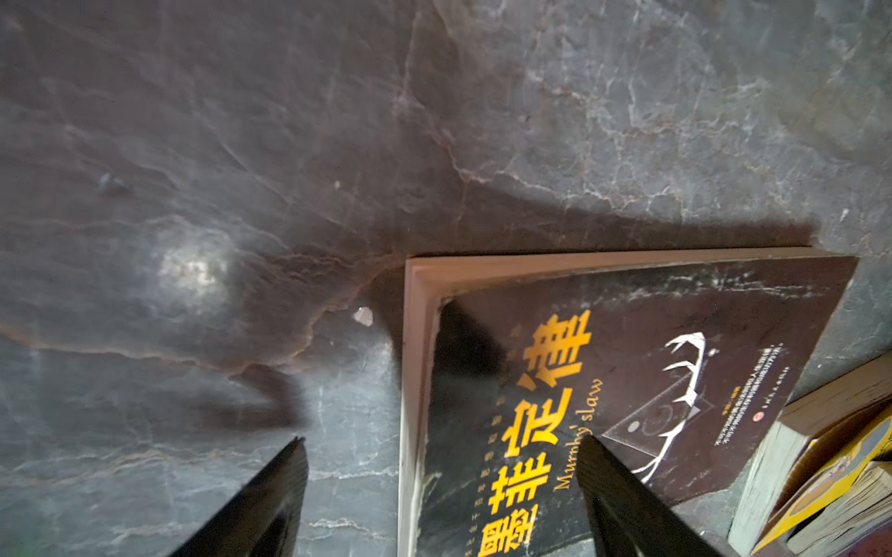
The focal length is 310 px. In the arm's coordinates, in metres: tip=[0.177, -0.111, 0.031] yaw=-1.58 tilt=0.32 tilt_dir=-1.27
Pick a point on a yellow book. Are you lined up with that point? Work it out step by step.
Yellow book: pixel (806, 503)
Going straight down, the gripper lands at: (436, 448)
Gap right in the image: about 0.316 m
Gap up in the image: about -0.171 m
Image right, in the arm's axes = (cos(yaw), sin(yaw)) = (cos(-1.58), sin(-1.58)) = (-0.009, -1.000)
Image up, in the arm's axes = (-sin(yaw), cos(yaw)) = (1.000, -0.009)
Move = gap right * image right + gap up * image up = 0.316 * (-0.009, -1.000) + (-0.171) * (1.000, -0.009) = (-0.174, -0.314) m
Goal = tip + move = (0.177, -0.111) + (-0.174, -0.314) = (0.003, -0.425) m
Length of the move = sqrt((-0.174)^2 + (-0.314)^2) = 0.359 m
Lined up (within 0.02 m)? 0.359 >= 0.02, so no
